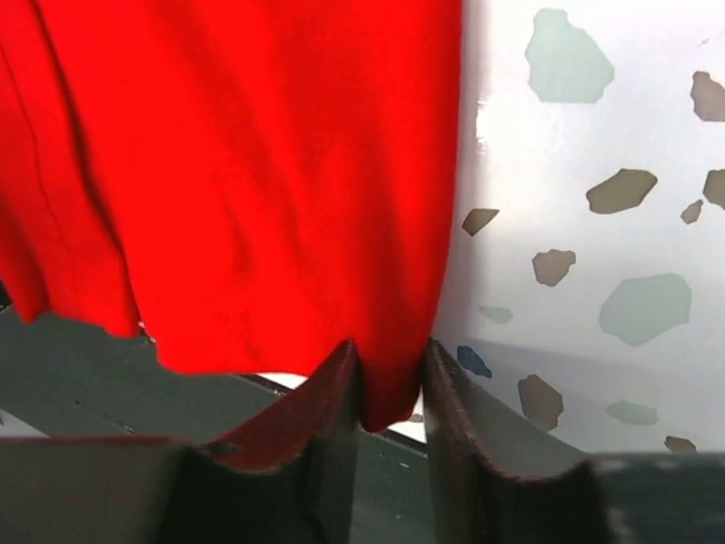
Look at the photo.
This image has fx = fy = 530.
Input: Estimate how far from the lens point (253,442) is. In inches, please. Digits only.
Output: 3.0
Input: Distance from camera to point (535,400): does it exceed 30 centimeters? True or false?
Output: false
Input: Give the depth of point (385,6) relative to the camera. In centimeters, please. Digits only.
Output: 11.2
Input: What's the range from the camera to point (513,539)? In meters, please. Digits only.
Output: 0.052
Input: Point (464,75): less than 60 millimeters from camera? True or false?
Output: false
